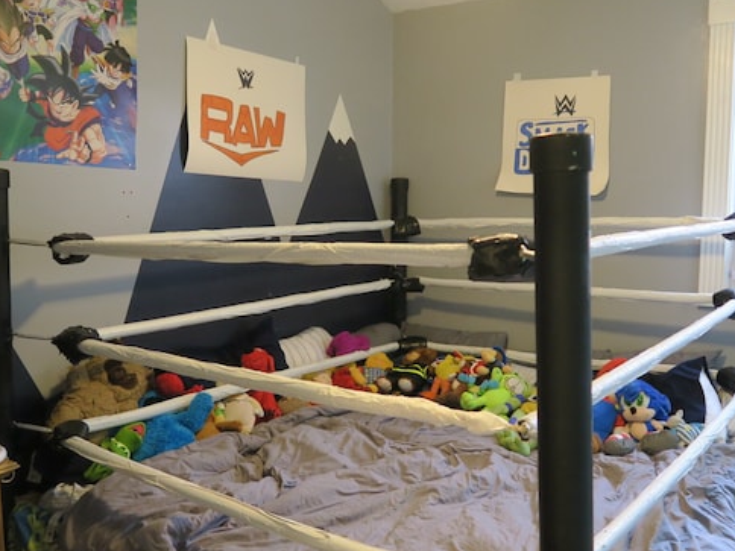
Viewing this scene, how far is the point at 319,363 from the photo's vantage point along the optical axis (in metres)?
2.32

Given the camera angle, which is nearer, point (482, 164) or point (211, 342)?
point (211, 342)

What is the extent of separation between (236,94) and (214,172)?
0.87 feet

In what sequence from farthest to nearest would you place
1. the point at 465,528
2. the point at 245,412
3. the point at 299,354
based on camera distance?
1. the point at 299,354
2. the point at 245,412
3. the point at 465,528

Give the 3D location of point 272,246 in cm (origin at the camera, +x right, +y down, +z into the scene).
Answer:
(-15, -5, 119)

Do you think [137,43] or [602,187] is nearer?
[137,43]

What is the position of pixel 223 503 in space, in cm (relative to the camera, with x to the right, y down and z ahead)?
(-25, 39, 129)

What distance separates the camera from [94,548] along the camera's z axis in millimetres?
1530

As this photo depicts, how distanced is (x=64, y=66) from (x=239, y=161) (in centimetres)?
62

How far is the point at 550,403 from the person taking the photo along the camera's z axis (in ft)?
2.88

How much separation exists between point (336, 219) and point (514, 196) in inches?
26.6

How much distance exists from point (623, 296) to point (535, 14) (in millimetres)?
1094

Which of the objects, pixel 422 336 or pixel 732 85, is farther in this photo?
pixel 422 336

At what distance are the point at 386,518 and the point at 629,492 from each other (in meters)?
0.57

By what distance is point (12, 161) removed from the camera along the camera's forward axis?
74.1 inches

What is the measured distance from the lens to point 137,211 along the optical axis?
217 centimetres

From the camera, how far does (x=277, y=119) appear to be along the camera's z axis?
2.55m

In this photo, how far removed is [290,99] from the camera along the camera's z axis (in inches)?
102

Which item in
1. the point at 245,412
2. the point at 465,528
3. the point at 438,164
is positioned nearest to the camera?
the point at 465,528

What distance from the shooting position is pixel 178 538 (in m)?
1.47

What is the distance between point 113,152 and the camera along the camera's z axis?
2101 millimetres

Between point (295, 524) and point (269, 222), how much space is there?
1523 mm

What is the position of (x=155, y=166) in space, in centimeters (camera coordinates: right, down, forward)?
(-62, -32, 221)
